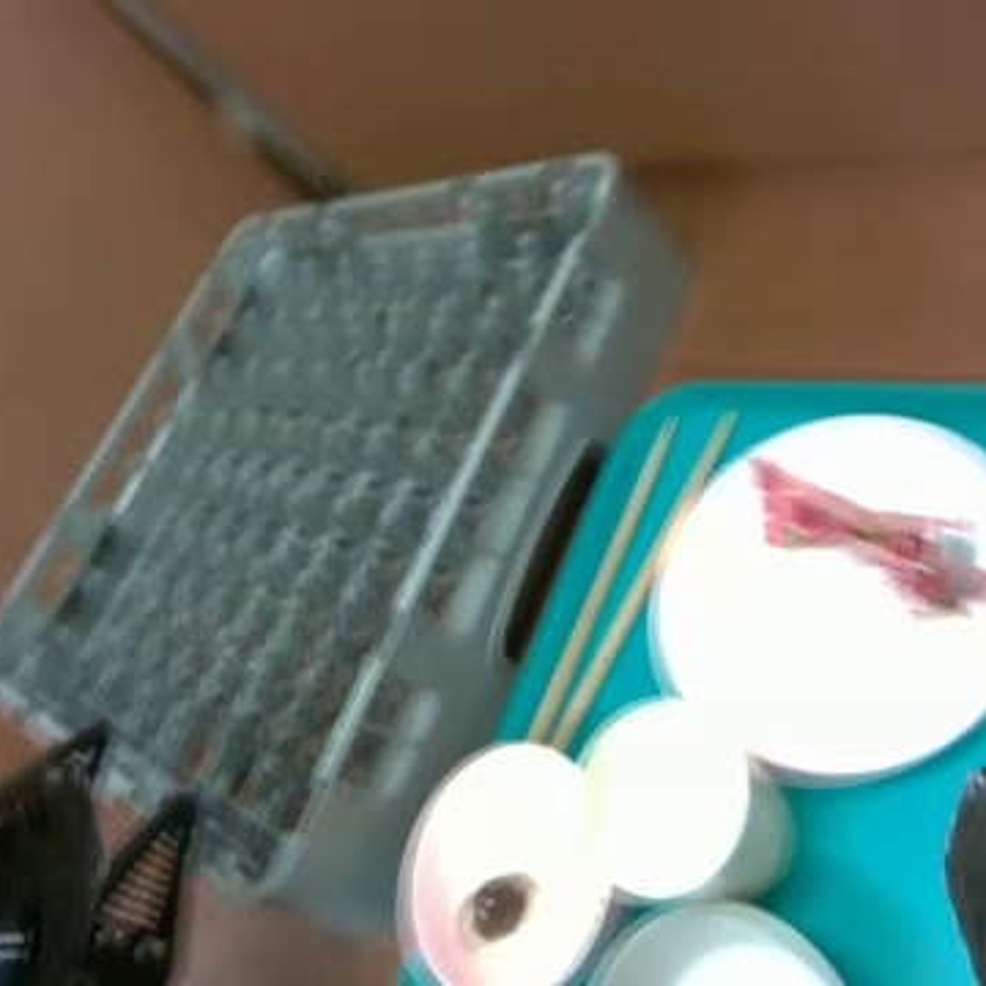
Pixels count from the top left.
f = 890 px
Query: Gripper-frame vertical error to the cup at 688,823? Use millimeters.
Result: down by 199 mm
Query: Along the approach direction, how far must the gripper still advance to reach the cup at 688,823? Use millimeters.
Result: roughly 198 mm
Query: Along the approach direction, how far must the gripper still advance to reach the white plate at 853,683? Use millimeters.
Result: roughly 274 mm
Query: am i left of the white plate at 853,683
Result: yes
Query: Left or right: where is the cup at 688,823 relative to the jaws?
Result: right
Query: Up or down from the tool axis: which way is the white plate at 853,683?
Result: down
